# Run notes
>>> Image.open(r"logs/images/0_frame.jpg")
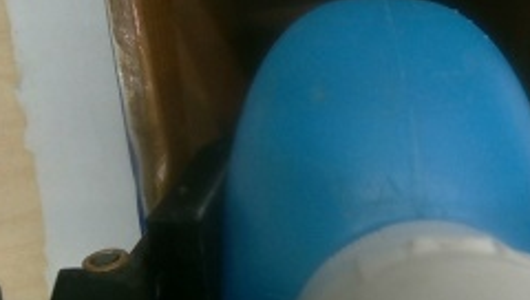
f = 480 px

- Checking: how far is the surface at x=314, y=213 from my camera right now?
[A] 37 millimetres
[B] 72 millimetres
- B
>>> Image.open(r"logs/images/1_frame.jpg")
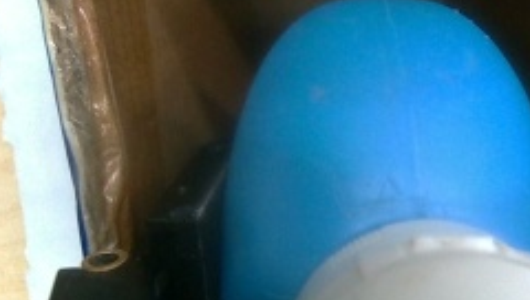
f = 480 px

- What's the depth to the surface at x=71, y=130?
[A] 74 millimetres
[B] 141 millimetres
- A
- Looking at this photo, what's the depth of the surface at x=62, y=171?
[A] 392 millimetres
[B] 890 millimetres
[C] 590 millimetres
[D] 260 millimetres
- D
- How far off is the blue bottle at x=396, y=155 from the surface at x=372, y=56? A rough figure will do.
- 19 millimetres
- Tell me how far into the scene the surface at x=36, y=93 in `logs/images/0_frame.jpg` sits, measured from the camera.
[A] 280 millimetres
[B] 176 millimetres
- A
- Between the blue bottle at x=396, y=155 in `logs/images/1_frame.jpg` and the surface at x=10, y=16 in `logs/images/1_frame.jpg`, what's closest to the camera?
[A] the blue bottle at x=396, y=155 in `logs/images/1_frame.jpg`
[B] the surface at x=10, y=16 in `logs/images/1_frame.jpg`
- A
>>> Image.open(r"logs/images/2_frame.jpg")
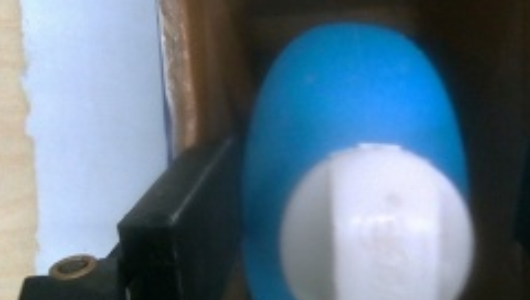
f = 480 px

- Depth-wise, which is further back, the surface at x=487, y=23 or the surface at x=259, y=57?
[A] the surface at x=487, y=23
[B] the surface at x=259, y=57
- B
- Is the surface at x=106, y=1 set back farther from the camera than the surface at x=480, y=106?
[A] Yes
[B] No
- A
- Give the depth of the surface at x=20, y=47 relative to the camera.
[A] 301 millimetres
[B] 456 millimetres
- A
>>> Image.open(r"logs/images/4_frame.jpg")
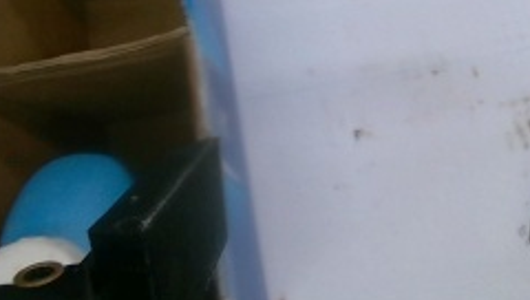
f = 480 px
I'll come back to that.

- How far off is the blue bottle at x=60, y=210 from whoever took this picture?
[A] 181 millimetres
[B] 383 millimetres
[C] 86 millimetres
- A
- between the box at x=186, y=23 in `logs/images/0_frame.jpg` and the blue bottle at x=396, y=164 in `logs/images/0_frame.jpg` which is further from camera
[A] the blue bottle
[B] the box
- B
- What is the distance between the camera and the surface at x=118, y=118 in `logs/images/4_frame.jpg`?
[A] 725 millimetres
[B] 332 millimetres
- B
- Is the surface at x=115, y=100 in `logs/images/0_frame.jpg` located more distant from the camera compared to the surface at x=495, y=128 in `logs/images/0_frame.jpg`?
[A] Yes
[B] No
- A
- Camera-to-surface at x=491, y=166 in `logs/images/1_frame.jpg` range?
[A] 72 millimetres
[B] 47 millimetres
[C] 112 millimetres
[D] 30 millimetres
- A
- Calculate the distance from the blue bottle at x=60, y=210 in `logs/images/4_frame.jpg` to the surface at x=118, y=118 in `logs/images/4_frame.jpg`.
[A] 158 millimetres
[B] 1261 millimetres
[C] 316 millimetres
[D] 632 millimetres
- A
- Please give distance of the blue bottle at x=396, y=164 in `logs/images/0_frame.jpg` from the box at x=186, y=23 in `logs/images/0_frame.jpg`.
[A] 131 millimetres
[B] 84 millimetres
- B
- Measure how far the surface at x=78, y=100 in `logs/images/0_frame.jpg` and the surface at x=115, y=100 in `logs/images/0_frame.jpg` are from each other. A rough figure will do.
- 21 millimetres
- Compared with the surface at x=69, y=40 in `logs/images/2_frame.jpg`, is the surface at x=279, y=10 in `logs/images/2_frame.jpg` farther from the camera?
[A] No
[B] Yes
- A
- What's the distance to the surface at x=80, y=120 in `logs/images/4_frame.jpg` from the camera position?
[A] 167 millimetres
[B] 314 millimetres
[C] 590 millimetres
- B
